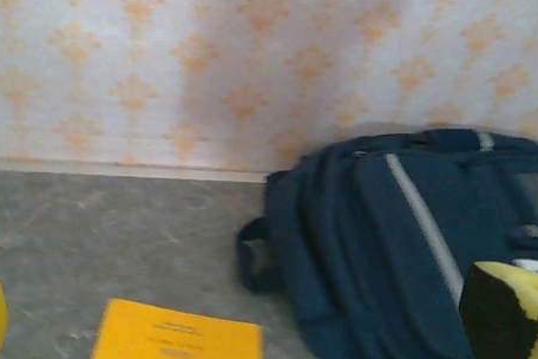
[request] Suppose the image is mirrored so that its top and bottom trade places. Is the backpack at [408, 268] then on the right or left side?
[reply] Right.
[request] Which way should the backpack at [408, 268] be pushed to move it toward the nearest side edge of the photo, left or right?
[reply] Right.
